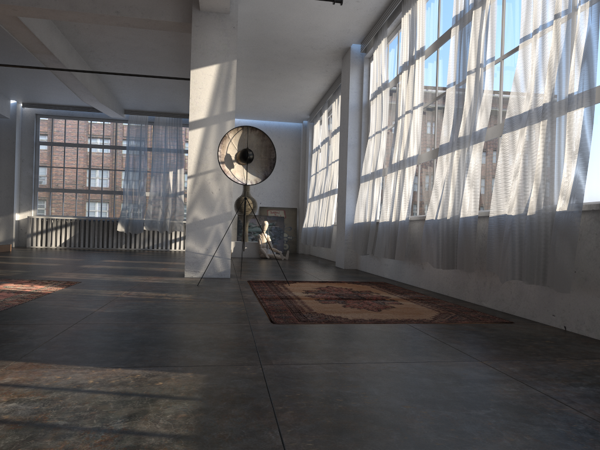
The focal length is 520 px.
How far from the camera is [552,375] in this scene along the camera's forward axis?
2392 millimetres

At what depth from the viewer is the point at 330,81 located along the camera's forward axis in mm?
11416

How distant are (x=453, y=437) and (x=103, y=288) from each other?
176 inches

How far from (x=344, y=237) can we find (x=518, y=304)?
5.29 meters

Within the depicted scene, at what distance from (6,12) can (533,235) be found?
6.98 metres

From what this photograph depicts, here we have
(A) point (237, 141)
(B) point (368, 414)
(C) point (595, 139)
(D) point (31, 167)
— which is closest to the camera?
(B) point (368, 414)

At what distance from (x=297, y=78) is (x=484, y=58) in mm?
7014

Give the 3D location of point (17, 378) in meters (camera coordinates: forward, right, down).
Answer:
(2.09, -1.23, 0.57)

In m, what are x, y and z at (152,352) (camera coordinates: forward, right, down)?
(2.60, -0.85, 0.58)

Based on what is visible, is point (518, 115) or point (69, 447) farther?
point (518, 115)

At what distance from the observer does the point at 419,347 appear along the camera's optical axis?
9.51 feet

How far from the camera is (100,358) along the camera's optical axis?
246 centimetres

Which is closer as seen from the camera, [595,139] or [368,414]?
[368,414]

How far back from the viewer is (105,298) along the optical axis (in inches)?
178

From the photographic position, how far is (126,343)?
9.13 feet

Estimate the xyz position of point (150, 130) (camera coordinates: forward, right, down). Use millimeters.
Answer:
(15132, -5013, -3073)

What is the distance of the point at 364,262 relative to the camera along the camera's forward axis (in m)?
8.83

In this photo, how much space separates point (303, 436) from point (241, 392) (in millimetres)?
485

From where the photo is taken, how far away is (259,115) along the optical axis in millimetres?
14971

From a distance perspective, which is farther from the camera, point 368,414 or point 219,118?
point 219,118

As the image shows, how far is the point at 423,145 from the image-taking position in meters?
6.62

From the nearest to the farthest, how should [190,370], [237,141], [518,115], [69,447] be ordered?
[69,447] → [190,370] → [518,115] → [237,141]

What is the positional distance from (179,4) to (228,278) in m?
3.67
